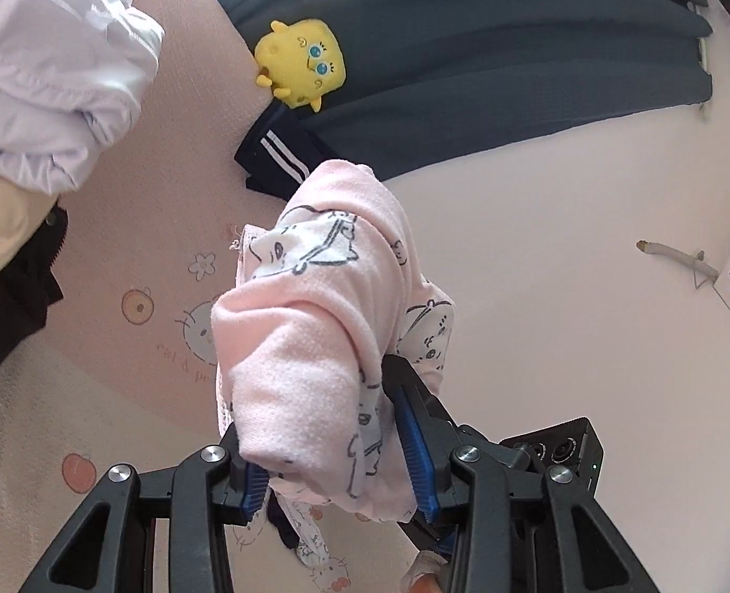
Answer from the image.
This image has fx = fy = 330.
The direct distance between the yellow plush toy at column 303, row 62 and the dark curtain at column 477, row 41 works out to 36 centimetres.
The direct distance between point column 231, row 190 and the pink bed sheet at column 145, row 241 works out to 16 centimetres.
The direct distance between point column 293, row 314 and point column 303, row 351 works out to 1 centimetre.
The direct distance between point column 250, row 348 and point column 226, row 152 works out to 46 centimetres.
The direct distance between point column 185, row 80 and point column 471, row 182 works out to 59 centimetres.
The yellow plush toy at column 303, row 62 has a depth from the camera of 43 centimetres.
